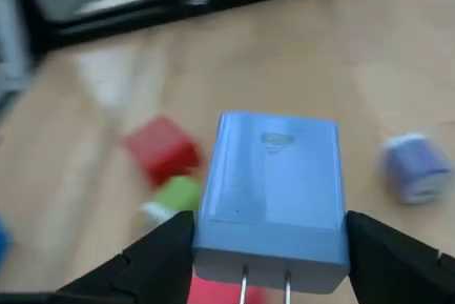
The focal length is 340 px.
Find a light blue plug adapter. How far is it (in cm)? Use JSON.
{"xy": [275, 202], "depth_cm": 10.1}
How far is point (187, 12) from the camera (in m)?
0.489
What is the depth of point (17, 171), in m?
0.334
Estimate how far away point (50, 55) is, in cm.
53.2
